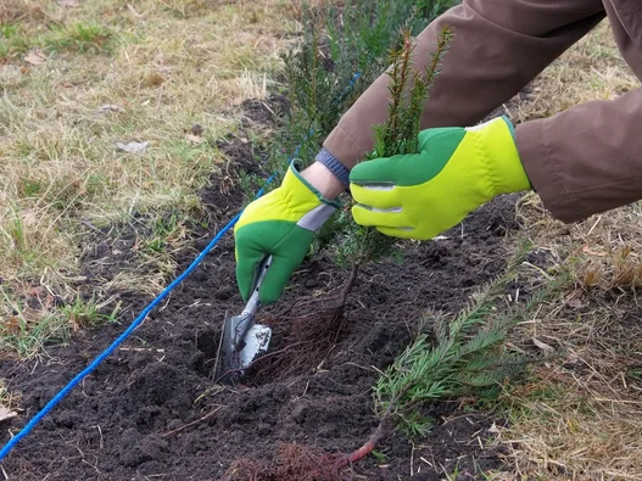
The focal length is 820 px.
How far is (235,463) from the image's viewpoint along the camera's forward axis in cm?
201

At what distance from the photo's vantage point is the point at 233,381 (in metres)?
2.56

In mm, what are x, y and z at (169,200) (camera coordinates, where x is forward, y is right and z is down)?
(3396, -625, -166)

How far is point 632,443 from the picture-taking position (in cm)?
209

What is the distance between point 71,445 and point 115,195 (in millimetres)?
1485

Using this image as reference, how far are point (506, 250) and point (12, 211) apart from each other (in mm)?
1918

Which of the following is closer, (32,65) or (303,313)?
(303,313)

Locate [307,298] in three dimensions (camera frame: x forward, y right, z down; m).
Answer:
(2.83, -0.05, 0.20)

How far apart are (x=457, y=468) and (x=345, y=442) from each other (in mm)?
295

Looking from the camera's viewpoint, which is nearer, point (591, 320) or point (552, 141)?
point (552, 141)

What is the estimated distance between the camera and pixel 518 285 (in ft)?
9.52

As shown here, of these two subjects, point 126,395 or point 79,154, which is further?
point 79,154

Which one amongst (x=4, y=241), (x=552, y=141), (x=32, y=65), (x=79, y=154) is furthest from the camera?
(x=32, y=65)

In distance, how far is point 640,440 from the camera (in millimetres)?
2096

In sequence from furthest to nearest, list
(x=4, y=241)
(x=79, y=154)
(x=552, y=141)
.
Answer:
(x=79, y=154)
(x=4, y=241)
(x=552, y=141)

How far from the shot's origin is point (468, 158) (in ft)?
6.64

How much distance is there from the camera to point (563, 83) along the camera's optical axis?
15.1 ft

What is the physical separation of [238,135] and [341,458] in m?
2.32

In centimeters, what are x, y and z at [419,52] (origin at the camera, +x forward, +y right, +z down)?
(243, 29, -56)

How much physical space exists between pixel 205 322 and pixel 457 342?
94 centimetres

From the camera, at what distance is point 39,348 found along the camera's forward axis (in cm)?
261

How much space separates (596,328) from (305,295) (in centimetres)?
99

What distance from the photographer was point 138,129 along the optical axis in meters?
4.09
